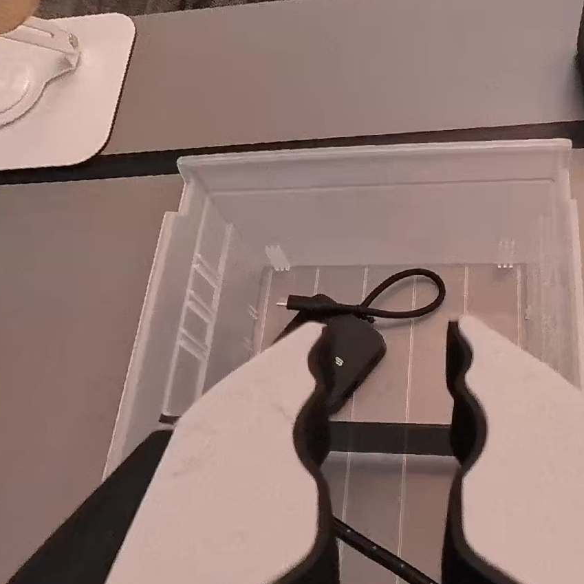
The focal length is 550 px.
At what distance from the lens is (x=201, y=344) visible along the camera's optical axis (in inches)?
13.16

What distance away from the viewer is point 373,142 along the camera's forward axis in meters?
0.44

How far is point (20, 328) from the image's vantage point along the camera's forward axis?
455 mm

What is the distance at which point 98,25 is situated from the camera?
1.907 feet

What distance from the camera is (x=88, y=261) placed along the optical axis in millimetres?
465

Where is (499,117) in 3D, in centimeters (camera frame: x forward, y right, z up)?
(41.1, 16.0, 12.9)

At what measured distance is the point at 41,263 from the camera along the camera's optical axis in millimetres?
478

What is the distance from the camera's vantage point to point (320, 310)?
36.4cm

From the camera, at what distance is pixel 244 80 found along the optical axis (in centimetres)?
50.5

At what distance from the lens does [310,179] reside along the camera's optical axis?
0.33 m
